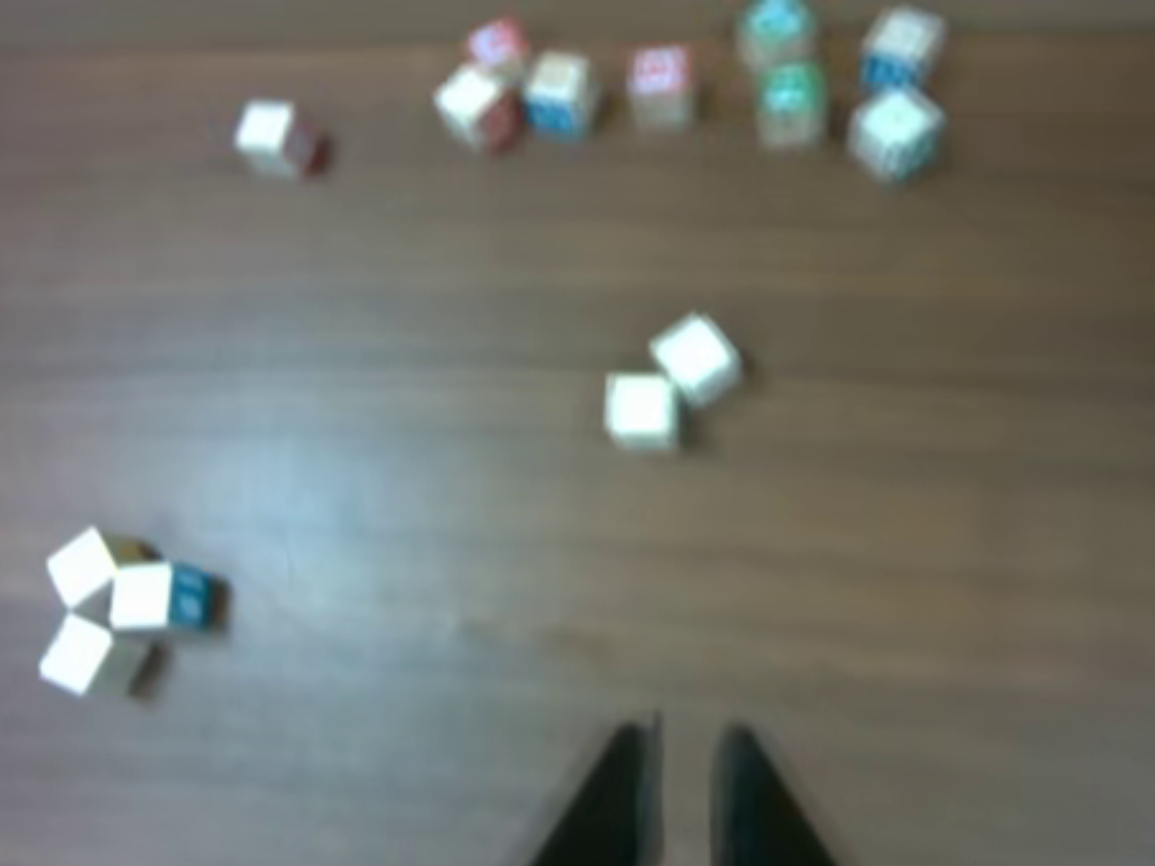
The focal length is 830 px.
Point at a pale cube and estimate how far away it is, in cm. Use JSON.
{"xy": [93, 662], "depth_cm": 40.9}
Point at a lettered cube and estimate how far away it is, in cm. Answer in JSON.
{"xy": [905, 37], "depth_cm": 47.5}
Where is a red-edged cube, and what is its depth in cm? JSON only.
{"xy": [497, 47], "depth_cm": 50.2}
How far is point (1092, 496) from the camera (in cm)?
41.6
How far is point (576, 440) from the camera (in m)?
0.452
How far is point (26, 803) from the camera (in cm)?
42.2
